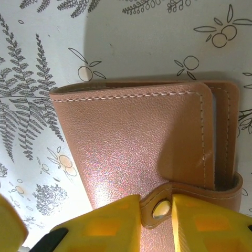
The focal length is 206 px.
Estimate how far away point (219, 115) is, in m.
0.077
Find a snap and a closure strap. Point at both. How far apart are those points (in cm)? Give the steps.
Snap: pixel (161, 209), depth ~ 8.8 cm
Closure strap: pixel (211, 196), depth ~ 8.2 cm
Difference across the image ~ 2.1 cm
Depth difference = 8.8 - 8.2 = 0.6 cm
Straight-line distance = sqrt(difference across the image**2 + depth difference**2) = sqrt(2.1**2 + 0.6**2) = 2.2 cm
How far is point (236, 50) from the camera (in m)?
0.072
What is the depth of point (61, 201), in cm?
16.4
